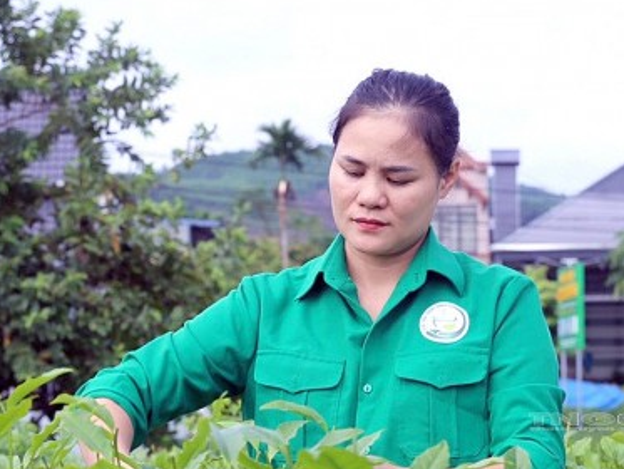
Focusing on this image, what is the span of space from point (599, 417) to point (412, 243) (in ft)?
1.68

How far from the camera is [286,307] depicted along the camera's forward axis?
206 cm

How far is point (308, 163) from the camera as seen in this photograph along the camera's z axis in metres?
49.9

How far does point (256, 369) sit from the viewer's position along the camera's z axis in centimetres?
202

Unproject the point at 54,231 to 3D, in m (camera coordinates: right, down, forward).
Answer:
(-1.03, -0.01, 5.51)

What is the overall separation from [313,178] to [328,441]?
57.1m

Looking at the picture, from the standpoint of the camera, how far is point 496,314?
1942 millimetres

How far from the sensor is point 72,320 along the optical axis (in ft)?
17.6

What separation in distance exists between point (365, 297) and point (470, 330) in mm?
192

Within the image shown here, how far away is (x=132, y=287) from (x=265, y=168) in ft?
144

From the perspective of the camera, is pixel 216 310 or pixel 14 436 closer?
pixel 14 436

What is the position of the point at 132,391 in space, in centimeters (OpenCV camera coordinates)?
(-24, 21, 186)

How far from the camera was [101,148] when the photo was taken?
19.1ft

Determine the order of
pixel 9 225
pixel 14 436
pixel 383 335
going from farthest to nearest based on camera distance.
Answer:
pixel 9 225 → pixel 383 335 → pixel 14 436

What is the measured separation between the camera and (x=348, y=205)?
1974 millimetres

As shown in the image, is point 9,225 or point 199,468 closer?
point 199,468

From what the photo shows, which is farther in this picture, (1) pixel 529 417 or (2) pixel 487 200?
(2) pixel 487 200

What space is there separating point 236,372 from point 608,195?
140ft

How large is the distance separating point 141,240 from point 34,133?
0.89 m

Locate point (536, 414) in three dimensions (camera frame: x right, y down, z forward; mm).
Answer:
(288, 231, 1769)

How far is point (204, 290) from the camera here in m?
5.82

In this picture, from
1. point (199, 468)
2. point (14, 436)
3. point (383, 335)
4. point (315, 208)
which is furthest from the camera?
point (315, 208)

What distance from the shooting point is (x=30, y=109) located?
20.1ft
